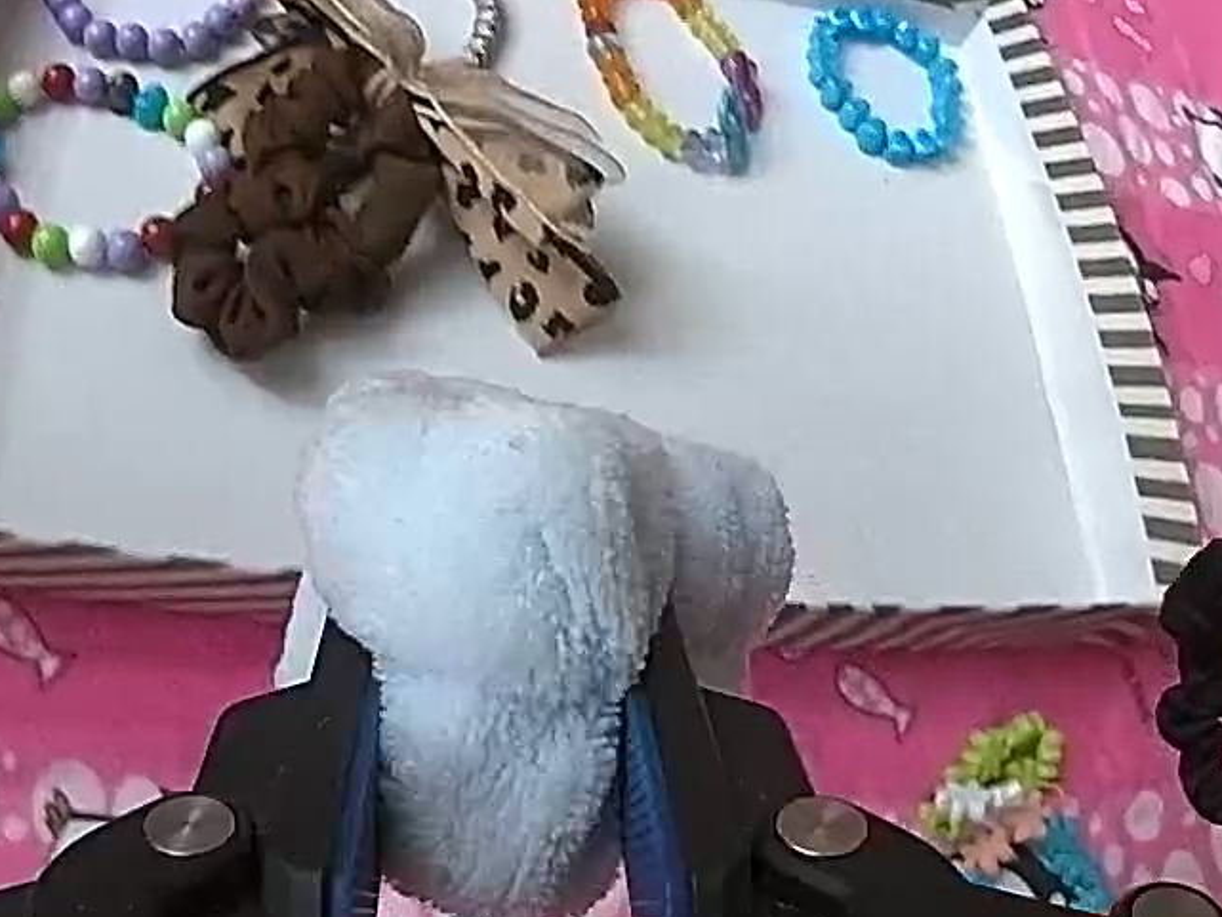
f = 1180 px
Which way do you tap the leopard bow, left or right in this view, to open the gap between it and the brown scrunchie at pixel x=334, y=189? right
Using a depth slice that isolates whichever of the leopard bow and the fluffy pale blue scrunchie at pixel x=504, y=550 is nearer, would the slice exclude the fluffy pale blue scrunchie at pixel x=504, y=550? no
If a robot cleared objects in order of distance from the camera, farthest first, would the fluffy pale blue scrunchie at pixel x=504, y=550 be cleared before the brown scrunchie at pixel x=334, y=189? no
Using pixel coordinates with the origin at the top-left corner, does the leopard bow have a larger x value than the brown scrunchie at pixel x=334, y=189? yes
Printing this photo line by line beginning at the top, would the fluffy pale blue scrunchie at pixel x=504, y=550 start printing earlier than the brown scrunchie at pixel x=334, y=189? no
